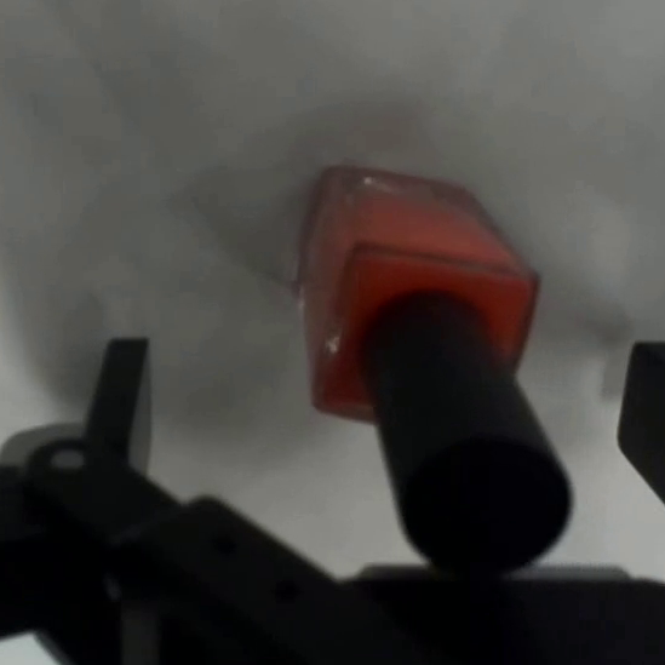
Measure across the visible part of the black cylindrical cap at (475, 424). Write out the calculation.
True size ≈ 1.8 cm
Endpoints: (388, 468), (525, 399)
Size in pixels = √((525 − 388)² + (468 − 399)²) = 153 px
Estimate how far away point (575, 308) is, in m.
0.17
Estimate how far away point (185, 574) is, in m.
0.09
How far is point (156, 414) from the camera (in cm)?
17.6
